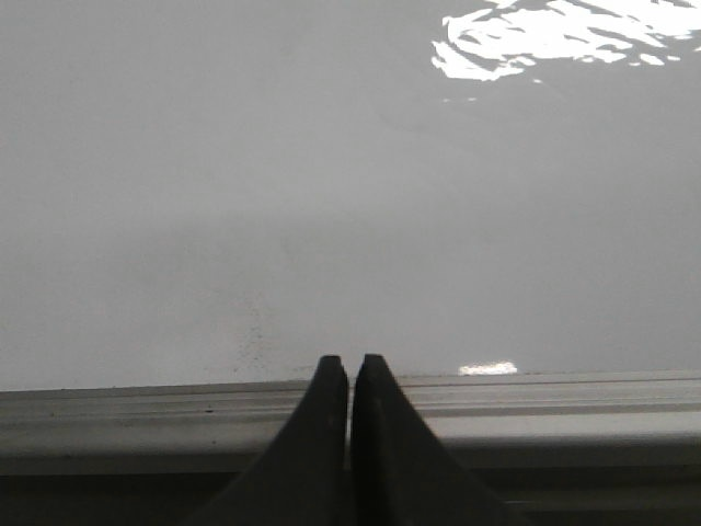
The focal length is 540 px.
[request] If you measured straight from the spot at 57,216 to the spot at 133,296 with a ruler, what would you get, in millimetres?
[reply] about 39 millimeters
[request] How far is the spot at 558,182 to the spot at 61,305, in millimetres?
[reply] about 163 millimeters
[request] What is the distance between the spot at 170,57 and the spot at 265,462, measured point to point, in millimetres?
[reply] about 155 millimeters
[request] the depth at the spot at 170,57, in millimetres?
[reply] about 187 millimeters
[request] Please tell me the depth of the spot at 541,198 as seen from the camera. Measure in millimetres.
[reply] about 166 millimeters
[request] Distance from camera: which is greater, the spot at 558,182 or the spot at 265,462?
[reply] the spot at 558,182
[request] How far is the spot at 61,305 from where the picture was taken, in millimetres?
[reply] about 179 millimeters
